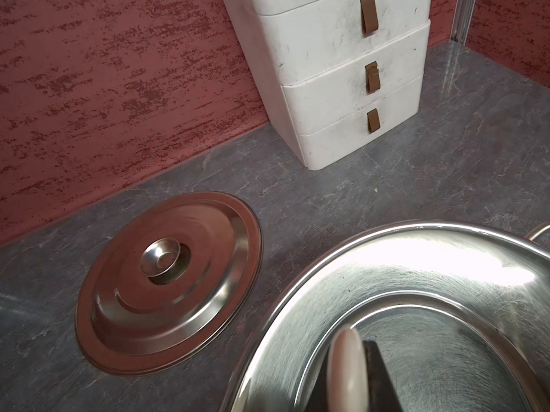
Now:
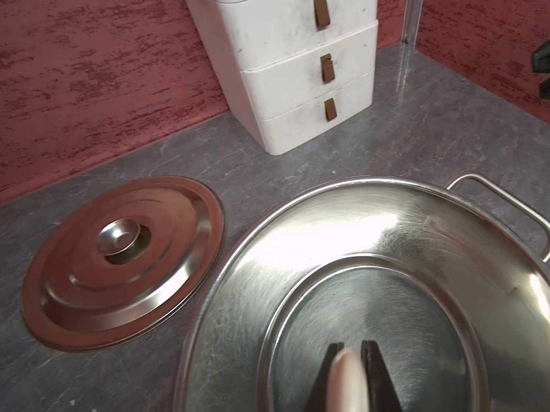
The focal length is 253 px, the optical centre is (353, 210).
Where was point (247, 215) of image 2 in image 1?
[284, 236]
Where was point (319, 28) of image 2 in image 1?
[365, 34]
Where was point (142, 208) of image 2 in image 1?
[183, 226]
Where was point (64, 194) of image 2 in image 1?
[117, 208]
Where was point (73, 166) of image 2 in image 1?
[126, 179]
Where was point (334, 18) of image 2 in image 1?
[382, 22]
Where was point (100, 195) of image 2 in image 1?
[147, 210]
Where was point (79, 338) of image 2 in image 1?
[121, 361]
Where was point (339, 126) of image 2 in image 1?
[382, 138]
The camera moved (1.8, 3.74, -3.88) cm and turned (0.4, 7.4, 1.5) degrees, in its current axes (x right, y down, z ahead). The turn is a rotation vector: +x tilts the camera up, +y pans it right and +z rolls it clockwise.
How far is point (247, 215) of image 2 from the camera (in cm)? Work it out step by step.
Same point in image 1: (284, 236)
Lens distortion: small
Without the rotation = (284, 236) rotated by (-0.4, -7.4, -1.5) degrees = (248, 241)
Parallax in y = 241 - 215 = 26 px
Pixels from centre = 241 - 210 = 31 px
Depth = (focal length · move down - pixels from centre · move ahead) / parallax = (253 · 3.74 - 31 · (-3.88)) / 26 = (946.22 - (-120.28)) / 26 = 1066.5 / 26 = 41.0 cm
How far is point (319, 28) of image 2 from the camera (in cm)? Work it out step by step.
Same point in image 1: (365, 34)
Lens distortion: small, but non-square pixels can throw off triangulation
Depth ≈ 38.7 cm
